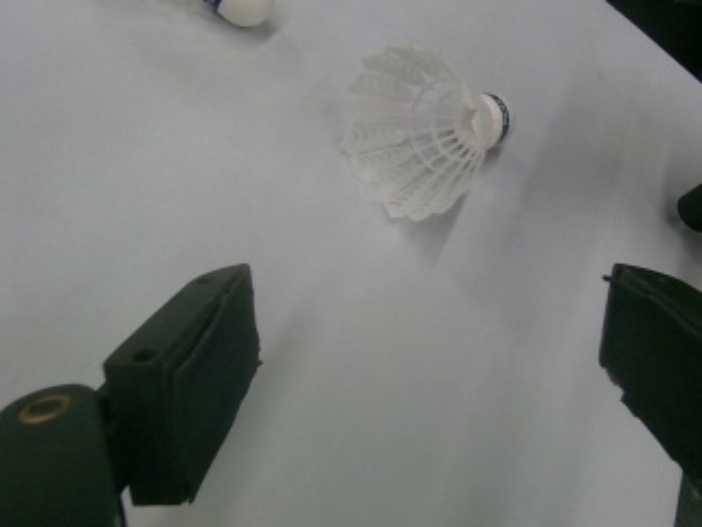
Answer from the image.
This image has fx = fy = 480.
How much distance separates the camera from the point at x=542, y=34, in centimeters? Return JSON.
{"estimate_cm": 28.5}
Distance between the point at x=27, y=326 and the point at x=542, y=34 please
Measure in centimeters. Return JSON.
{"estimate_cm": 30.0}
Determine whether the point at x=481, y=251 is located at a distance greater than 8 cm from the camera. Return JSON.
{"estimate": true}
